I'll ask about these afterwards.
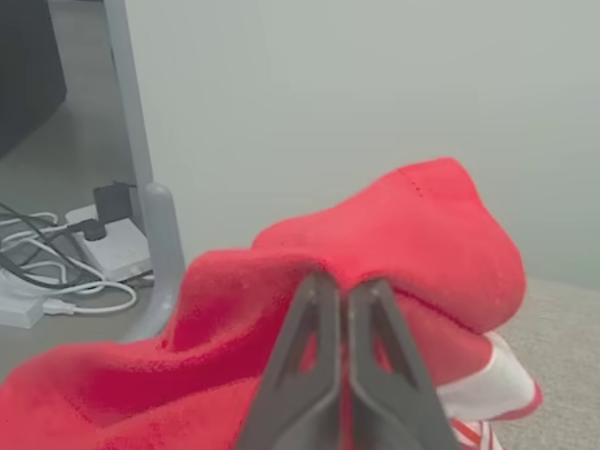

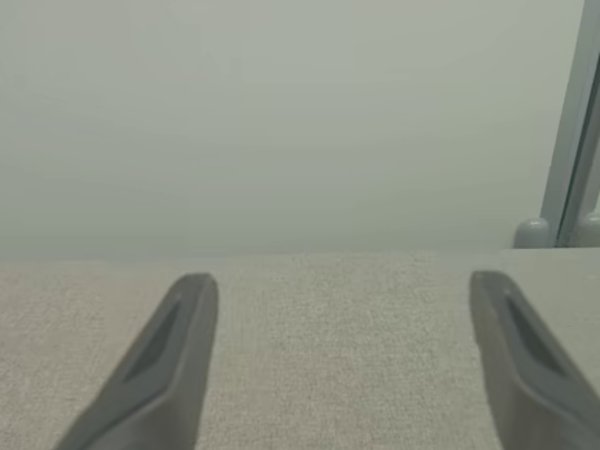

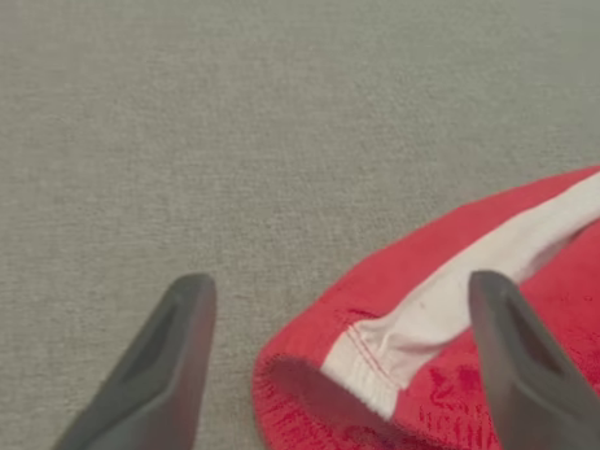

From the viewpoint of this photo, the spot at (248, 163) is 24.1 centimetres away.
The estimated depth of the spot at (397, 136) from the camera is 26.2 centimetres.
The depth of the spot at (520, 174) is 25.4 centimetres.
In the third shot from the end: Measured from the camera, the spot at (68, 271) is 104.0 centimetres away.
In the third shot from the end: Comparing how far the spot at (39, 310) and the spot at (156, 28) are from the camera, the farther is the spot at (39, 310).
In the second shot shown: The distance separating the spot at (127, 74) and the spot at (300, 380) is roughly 42.3 centimetres.
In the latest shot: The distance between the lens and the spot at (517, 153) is 26.4 centimetres.
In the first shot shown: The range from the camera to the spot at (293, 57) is 65.7 centimetres.
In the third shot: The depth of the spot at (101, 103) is 25.7 centimetres.
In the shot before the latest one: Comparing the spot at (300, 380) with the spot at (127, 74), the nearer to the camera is the spot at (300, 380).
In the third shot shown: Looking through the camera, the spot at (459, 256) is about 18.8 centimetres away.
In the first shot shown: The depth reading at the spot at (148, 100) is 75.3 centimetres.
